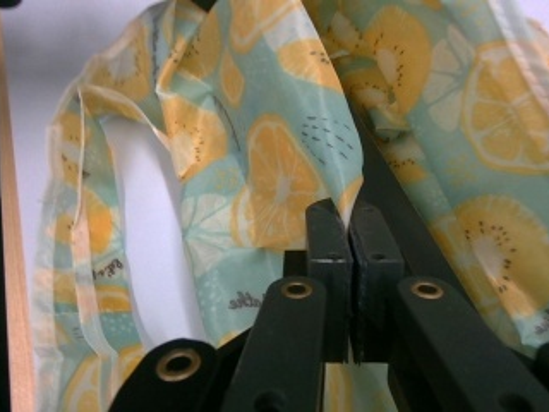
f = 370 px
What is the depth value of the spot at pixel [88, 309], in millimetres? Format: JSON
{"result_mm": 169}
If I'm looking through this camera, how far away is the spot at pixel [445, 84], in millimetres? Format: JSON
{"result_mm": 122}
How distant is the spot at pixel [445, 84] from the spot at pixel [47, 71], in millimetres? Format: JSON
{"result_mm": 236}
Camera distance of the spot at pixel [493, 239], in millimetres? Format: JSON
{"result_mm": 134}
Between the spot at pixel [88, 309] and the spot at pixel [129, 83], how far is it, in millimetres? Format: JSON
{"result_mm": 118}
